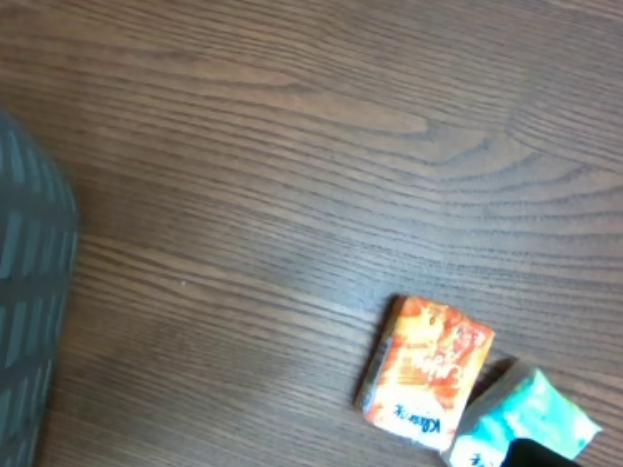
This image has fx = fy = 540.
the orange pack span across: 2.2 in.
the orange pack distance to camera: 11.9 in.
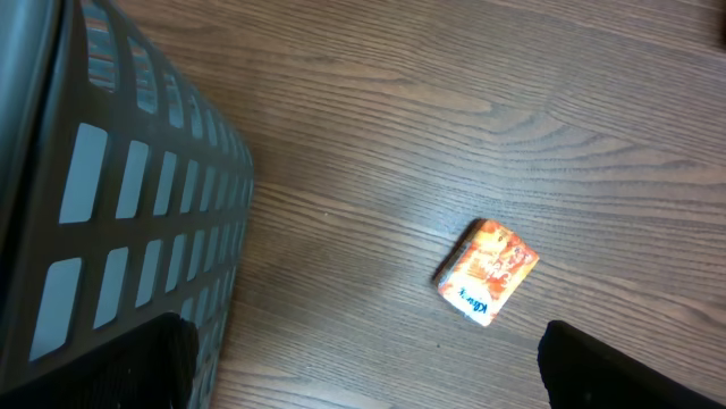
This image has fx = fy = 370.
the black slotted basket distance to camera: 4.7 in.
